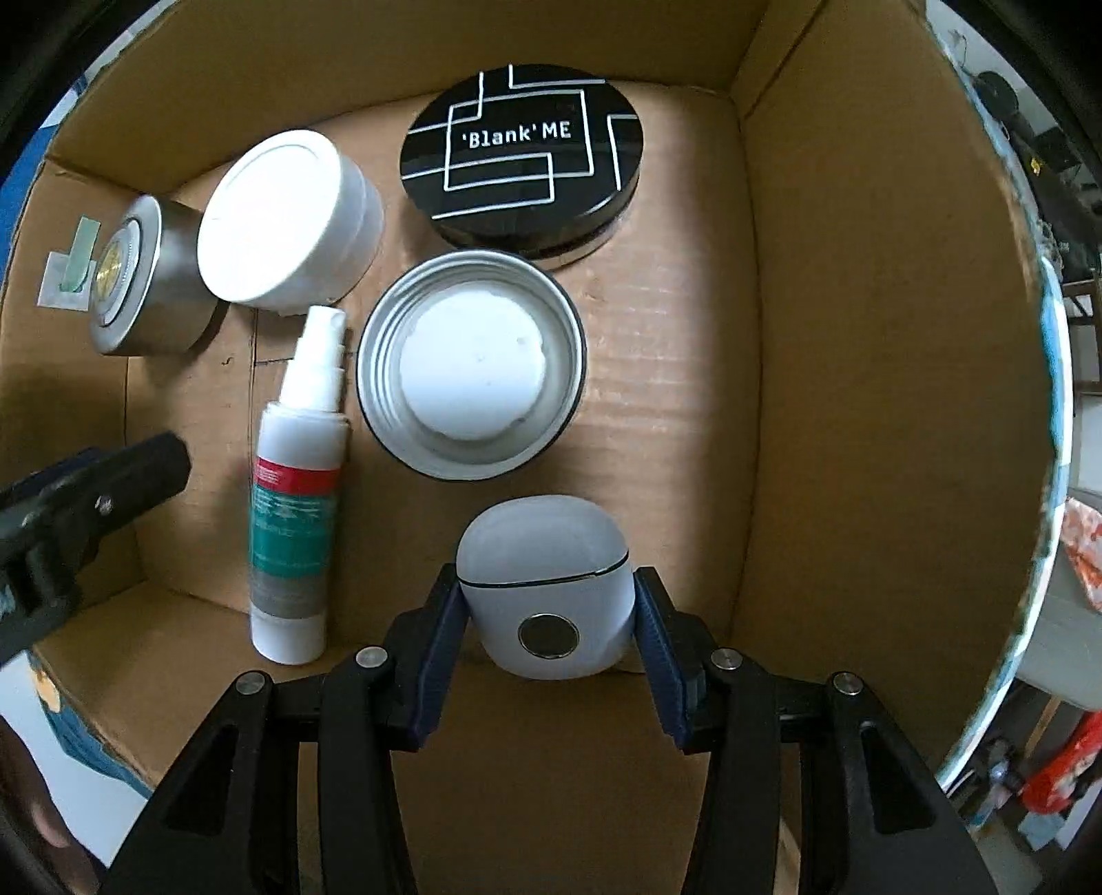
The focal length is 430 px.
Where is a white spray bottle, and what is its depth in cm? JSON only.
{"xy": [296, 480], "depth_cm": 12.1}
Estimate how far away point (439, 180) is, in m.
0.099
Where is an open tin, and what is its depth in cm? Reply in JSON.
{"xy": [472, 363], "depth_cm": 11.1}
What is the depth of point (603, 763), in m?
0.098
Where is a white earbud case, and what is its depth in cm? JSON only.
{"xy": [547, 584], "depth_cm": 8.8}
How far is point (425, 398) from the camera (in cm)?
11.2
